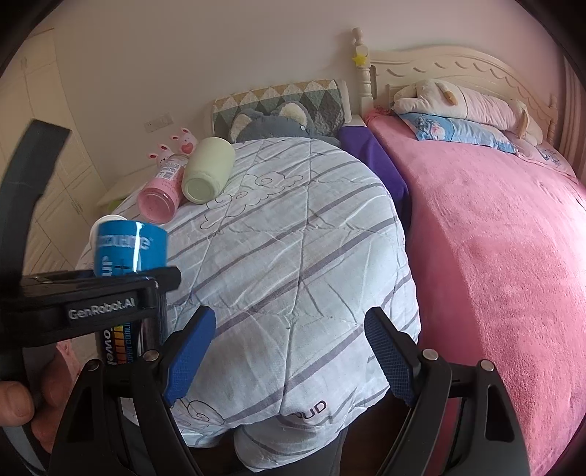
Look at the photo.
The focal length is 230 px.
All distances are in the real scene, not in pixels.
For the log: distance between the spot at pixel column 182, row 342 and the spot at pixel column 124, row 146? ~197.5 cm
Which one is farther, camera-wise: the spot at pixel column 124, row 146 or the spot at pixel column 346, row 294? The spot at pixel column 124, row 146
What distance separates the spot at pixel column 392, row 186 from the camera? ~55.2 cm
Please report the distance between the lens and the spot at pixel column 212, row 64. ~90.7 cm
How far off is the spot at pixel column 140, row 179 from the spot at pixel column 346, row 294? ~167.3 cm
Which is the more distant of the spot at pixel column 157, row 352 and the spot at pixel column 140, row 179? The spot at pixel column 140, row 179
